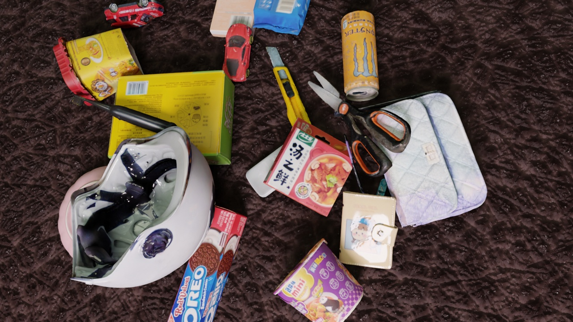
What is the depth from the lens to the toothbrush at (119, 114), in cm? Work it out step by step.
Edge pixels: (73, 97), (166, 128)
Physical span across the line of sight ≈ 17.0 cm
Span in the image = sqrt((166 - 73)^2 + (128 - 97)^2) = 98 px
Focal length ≈ 410 px
Distance = focal length * physical span / span in the image = 410 * 17.0 / 98 = 71.1 cm
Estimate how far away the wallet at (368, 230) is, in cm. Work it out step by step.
Edge pixels: (368, 194), (368, 267)
Physical span across the line of sight ≈ 11.3 cm
Span in the image = 267 - 194 = 73 px
Distance = focal length * physical span / span in the image = 410 * 11.3 / 73 = 63.5 cm
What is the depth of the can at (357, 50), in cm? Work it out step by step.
Edge pixels: (356, 10), (362, 101)
Physical span across the line of sight ≈ 15.7 cm
Span in the image = sqrt((362 - 356)^2 + (101 - 10)^2) = 91 px
Distance = focal length * physical span / span in the image = 410 * 15.7 / 91 = 70.7 cm
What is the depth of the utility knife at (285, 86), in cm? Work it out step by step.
Edge pixels: (268, 46), (298, 118)
Physical span across the line of sight ≈ 13.9 cm
Span in the image = sqrt((298 - 268)^2 + (118 - 46)^2) = 78 px
Distance = focal length * physical span / span in the image = 410 * 13.9 / 78 = 73.1 cm
